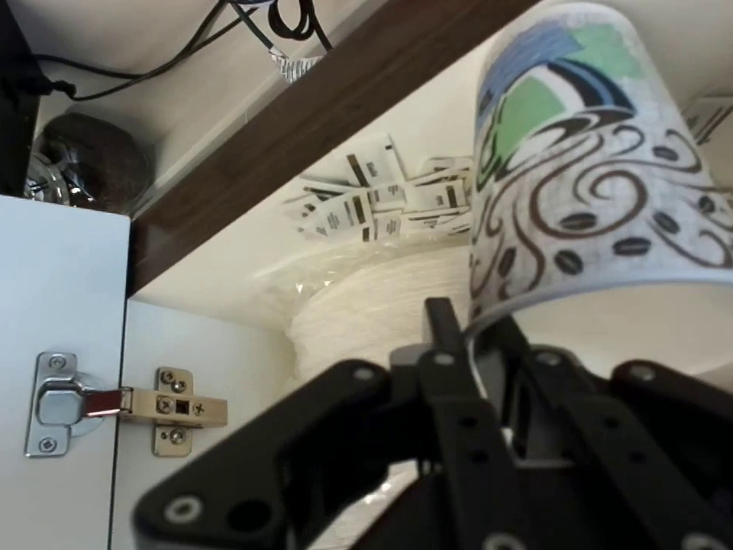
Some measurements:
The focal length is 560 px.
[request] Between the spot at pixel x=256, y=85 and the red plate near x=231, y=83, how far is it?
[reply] red plate not visible
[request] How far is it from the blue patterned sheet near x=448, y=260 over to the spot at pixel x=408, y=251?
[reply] not in view
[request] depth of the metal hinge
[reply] roughly 34.4 cm
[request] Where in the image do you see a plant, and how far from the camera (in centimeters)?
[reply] not visible
